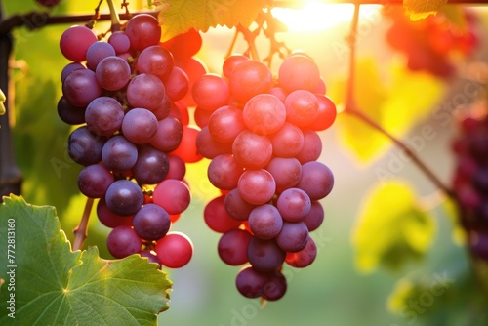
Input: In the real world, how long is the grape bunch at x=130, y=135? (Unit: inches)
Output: My estimate is 5.3 inches.
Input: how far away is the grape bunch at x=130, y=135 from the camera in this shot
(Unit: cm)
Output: 56.6 centimetres.
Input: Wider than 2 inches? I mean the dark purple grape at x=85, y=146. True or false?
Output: false
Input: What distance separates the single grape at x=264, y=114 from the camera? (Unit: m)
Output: I'd estimate 0.559 metres.
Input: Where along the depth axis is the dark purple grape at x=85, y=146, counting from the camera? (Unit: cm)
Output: 57.5 centimetres from the camera.
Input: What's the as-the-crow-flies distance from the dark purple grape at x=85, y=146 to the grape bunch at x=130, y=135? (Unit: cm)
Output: Looks like 2.9 centimetres.
